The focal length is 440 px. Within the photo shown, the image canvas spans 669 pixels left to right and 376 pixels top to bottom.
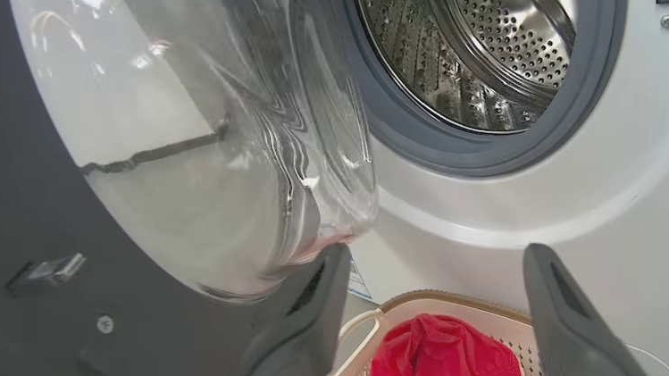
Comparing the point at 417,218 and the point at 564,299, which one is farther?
the point at 417,218

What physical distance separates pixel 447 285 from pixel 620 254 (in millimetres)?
259

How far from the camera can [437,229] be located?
21.00 inches

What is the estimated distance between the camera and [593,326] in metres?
0.07

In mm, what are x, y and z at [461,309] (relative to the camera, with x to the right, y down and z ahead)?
(163, 159, 542)

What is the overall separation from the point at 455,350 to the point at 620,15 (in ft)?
1.19

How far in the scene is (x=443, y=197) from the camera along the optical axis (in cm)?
51.6

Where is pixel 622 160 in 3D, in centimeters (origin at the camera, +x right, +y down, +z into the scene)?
(23.9, -2.5, 33.0)

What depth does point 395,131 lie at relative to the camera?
0.52m

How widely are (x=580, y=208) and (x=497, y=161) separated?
0.311 feet

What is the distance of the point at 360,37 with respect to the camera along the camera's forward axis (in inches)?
22.27

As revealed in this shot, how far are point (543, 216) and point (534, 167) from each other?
5.6cm

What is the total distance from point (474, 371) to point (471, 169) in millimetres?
232

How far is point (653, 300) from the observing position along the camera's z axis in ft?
1.16

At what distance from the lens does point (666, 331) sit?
1.175ft

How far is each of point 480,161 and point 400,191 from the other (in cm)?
14.6

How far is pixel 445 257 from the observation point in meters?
0.54

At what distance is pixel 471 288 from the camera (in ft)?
1.77

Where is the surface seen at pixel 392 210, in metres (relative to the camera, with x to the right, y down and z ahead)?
(0.075, 0.030, 0.575)
